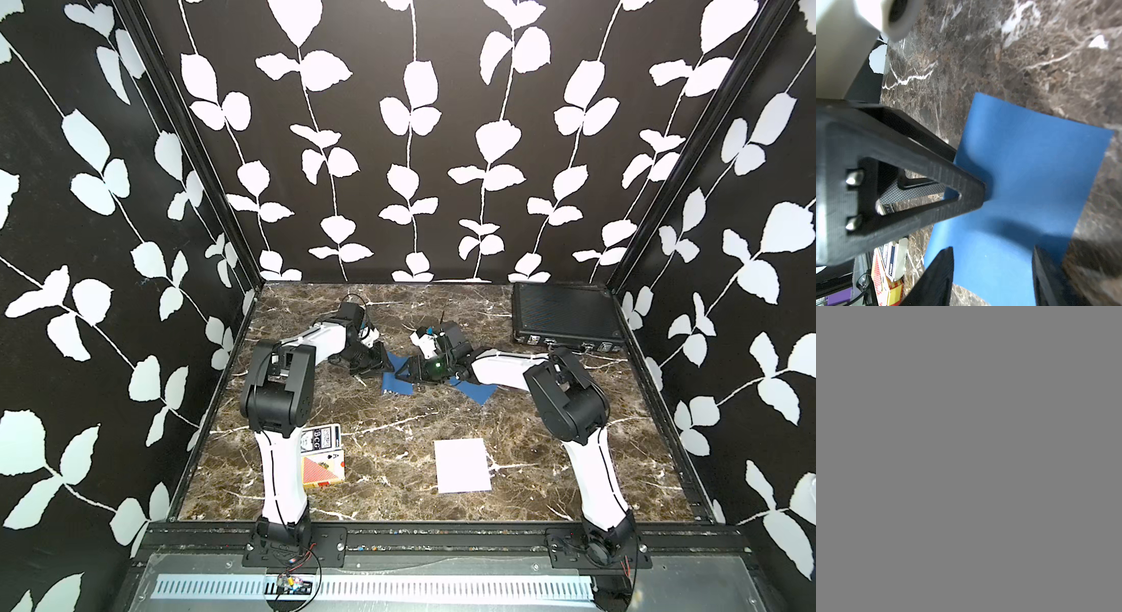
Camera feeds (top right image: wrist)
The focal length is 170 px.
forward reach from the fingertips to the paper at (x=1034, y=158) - 0.9 inches.
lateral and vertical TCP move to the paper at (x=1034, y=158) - Right 0.9 inches, up 1.8 inches.
